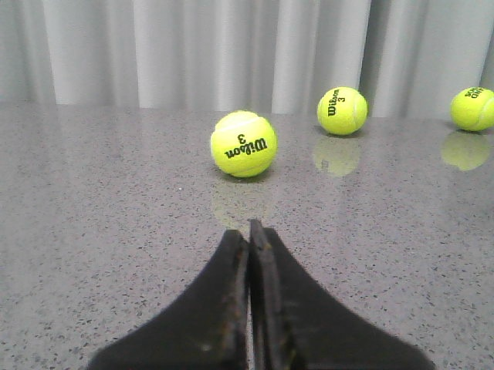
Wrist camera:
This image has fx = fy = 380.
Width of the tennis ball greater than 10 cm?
No.

